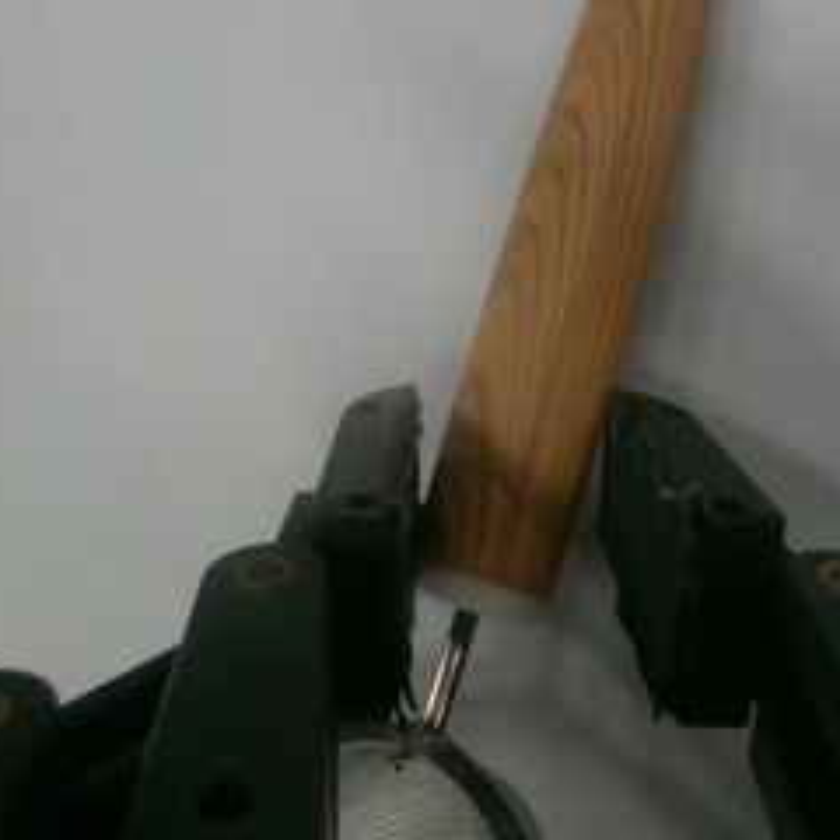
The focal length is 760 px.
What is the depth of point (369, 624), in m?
0.077
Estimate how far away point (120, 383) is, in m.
0.144
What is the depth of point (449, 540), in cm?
9.4
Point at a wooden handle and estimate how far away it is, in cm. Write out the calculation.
Position in the image: (547, 348)
Opposite edges: (496, 277), (633, 320)
Size in pixels = sqrt((633 - 496)^2 + (320 - 277)^2) = 144 px
Physical size: about 1.8 cm
Distance = focal length * physical size / size in pixels = 760 * 1.8 / 144 = 9.5 cm
